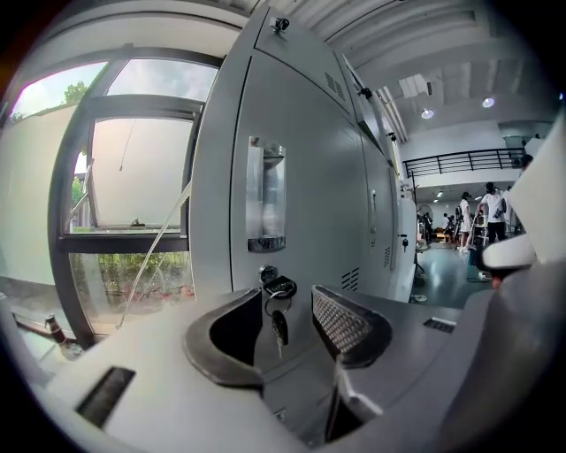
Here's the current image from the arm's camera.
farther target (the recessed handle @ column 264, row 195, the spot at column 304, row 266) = the spot at column 304, row 266
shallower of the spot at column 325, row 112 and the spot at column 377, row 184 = the spot at column 325, row 112
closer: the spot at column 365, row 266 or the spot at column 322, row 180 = the spot at column 322, row 180
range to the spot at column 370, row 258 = 28.7cm
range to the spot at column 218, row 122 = 9.4cm
